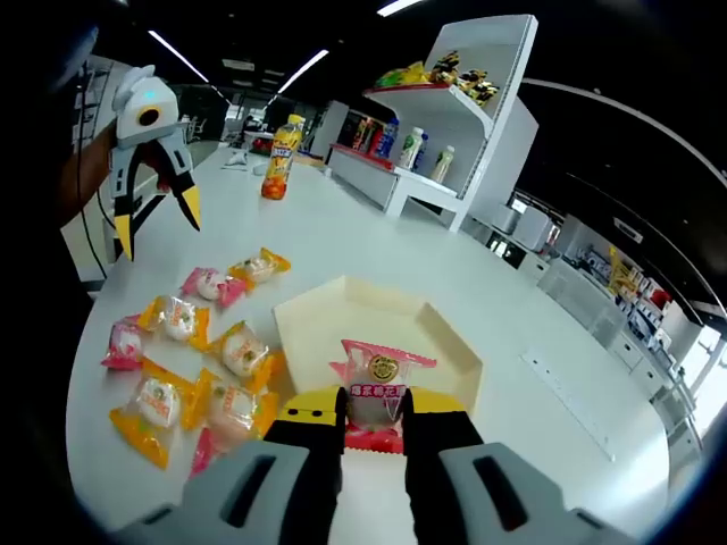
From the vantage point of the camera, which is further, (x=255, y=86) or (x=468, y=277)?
(x=255, y=86)

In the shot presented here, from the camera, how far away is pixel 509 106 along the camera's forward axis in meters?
0.719

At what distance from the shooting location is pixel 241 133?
3.997 meters

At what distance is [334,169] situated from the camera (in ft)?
3.765

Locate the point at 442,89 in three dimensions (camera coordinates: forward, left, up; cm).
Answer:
(61.7, -23.3, 63.1)

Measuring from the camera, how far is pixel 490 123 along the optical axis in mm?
743

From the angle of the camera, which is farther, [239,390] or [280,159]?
[280,159]

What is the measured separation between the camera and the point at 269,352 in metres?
0.167

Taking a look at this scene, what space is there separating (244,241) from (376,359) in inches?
12.28

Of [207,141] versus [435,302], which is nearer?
[435,302]

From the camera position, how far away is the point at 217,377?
5.18 inches

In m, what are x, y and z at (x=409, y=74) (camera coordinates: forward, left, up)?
(0.809, -0.161, 0.913)

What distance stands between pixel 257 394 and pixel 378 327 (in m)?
0.160

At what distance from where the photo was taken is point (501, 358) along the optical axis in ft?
1.003

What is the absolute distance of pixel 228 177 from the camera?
23.06 inches

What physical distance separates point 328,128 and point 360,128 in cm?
461.7

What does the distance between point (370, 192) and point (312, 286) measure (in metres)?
0.660

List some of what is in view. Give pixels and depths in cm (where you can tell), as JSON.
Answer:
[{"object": "orange bottle", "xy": [276, 159], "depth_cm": 48.4}, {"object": "scattered packets", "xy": [158, 402]}, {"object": "bowl", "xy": [442, 365], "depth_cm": 24.6}, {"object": "pink marshmallow packet", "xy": [379, 387], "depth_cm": 10.0}]
